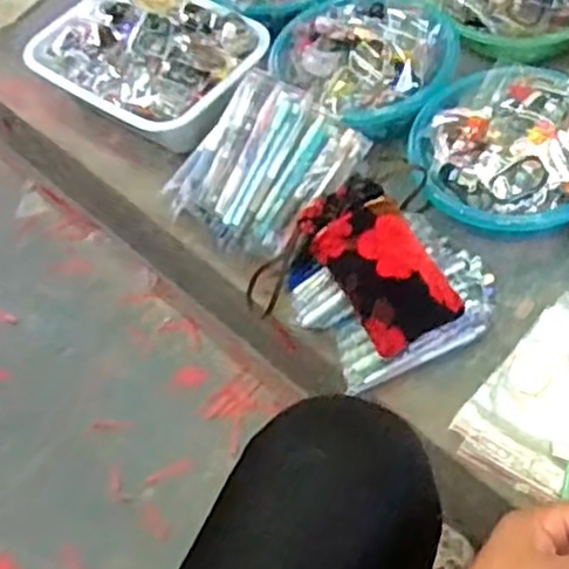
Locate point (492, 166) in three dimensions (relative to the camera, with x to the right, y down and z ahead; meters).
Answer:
(0.216, -0.122, 0.792)

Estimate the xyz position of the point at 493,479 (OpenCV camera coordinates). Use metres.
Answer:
(0.193, 0.180, 0.699)

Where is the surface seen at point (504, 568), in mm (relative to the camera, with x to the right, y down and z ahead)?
(106, 137, 363)

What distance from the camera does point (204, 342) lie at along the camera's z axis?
1.087 metres

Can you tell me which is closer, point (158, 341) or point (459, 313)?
point (459, 313)

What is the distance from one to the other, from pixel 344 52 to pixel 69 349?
550 millimetres

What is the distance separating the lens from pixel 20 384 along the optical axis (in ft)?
3.603

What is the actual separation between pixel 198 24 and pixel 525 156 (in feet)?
1.529

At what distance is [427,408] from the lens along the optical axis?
747 mm

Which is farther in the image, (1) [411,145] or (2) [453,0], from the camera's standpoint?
(2) [453,0]

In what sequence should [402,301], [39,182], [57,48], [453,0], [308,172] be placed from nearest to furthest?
[402,301] → [308,172] → [453,0] → [57,48] → [39,182]

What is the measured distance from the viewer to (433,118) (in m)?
0.856

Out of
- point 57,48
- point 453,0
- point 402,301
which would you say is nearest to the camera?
point 402,301

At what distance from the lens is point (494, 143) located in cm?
81.2

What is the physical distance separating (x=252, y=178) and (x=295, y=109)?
86 millimetres

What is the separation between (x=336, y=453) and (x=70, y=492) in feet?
2.040

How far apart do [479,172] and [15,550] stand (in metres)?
0.684

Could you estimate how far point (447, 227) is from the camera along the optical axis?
0.852m

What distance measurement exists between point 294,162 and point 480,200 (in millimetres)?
201

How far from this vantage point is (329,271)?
0.768 meters

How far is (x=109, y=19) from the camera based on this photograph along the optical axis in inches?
41.72

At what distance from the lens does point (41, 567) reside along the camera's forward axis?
0.957 metres
